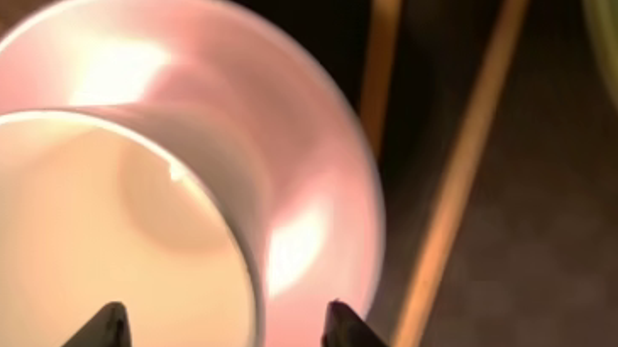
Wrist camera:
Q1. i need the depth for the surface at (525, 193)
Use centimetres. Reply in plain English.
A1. The camera is 18.1 cm from the surface at (525, 193).

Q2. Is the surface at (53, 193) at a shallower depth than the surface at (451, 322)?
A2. Yes

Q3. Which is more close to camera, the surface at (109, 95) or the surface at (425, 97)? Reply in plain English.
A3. The surface at (109, 95) is closer to the camera.

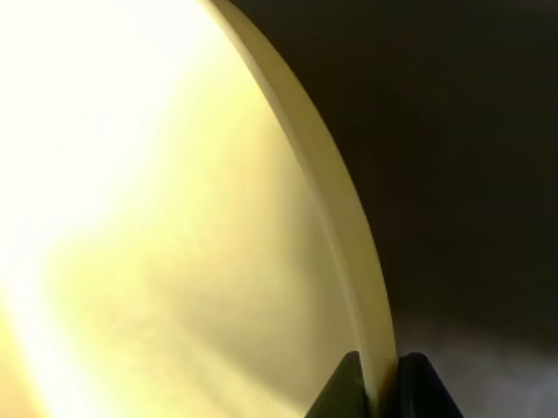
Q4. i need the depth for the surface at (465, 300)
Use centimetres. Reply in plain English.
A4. The camera is 12.2 cm from the surface at (465, 300).

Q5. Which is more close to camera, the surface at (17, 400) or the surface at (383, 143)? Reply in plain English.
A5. The surface at (383, 143) is closer to the camera.

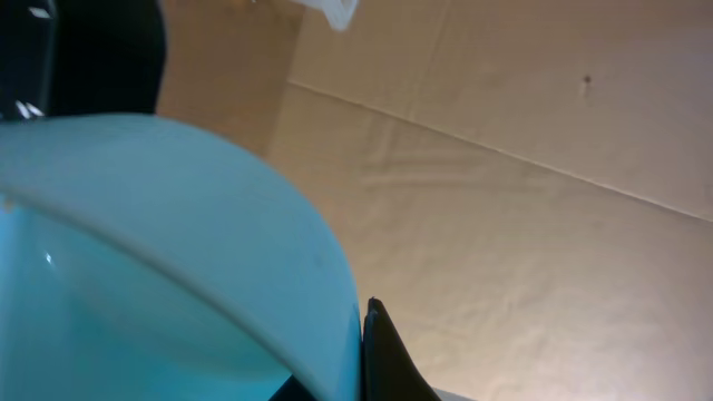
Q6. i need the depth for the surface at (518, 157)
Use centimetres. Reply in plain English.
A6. The camera is 47.9 cm from the surface at (518, 157).

